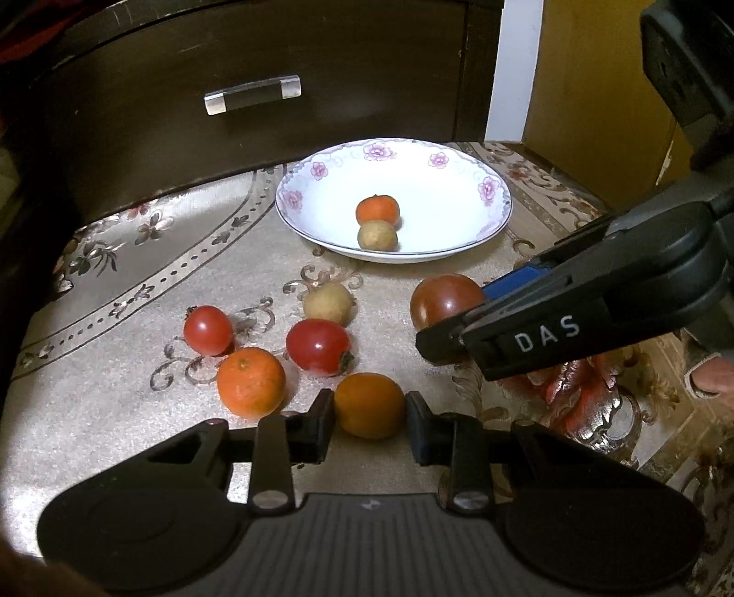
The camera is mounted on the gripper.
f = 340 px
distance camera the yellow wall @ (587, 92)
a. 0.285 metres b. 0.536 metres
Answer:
b
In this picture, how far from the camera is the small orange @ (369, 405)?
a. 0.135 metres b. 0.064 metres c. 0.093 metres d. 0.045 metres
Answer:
a
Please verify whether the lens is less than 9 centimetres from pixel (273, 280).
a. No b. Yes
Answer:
a
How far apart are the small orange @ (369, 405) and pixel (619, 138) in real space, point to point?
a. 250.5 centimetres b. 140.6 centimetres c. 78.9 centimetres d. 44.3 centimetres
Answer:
c
